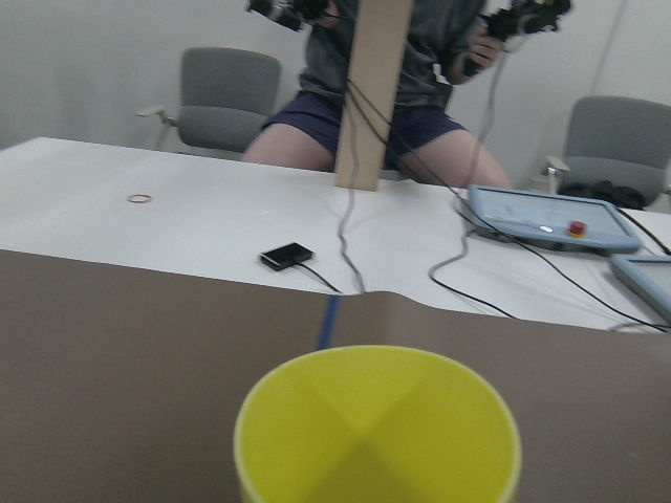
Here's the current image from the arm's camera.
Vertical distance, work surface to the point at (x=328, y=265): 0.0 inches.
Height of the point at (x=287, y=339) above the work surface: 3.2 inches.
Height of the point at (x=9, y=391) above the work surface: 3.3 inches.
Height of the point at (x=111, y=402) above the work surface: 3.3 inches.
